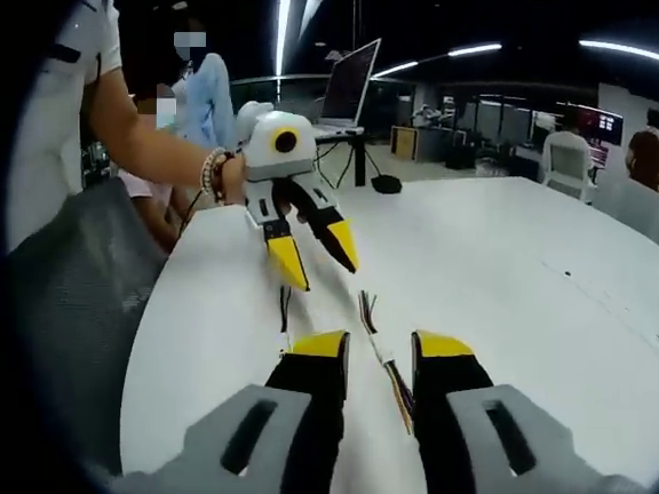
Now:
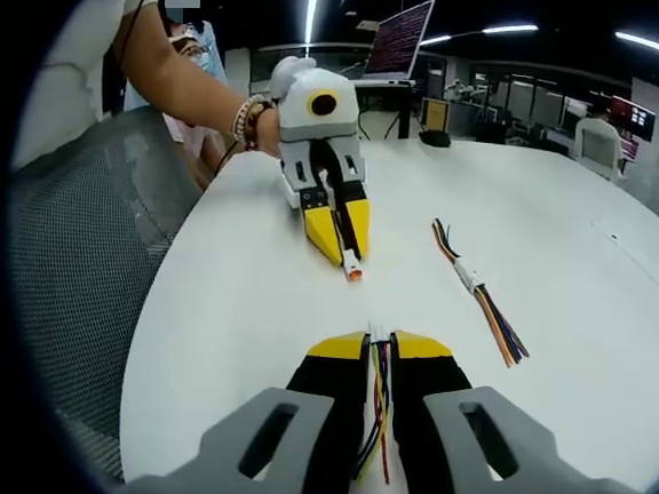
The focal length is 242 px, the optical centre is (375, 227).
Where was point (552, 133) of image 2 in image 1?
[521, 149]
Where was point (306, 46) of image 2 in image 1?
[277, 78]
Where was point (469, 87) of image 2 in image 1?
[437, 112]
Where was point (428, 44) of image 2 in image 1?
[395, 71]
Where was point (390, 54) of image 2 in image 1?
[341, 97]
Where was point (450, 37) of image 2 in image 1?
[416, 62]
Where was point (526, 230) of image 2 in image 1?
[461, 287]
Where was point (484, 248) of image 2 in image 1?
[407, 316]
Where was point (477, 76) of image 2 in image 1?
[445, 99]
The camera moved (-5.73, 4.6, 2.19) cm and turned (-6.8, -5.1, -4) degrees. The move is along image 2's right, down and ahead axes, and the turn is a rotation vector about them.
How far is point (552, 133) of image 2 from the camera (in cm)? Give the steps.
Match in image 1: (521, 149)
Lens distortion: too large to triangulate
Depth by eye ≈ 323.8 cm
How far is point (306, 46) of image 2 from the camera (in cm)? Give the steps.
Match in image 1: (277, 78)
Lens distortion: too large to triangulate
Depth by eye ≈ 463.7 cm
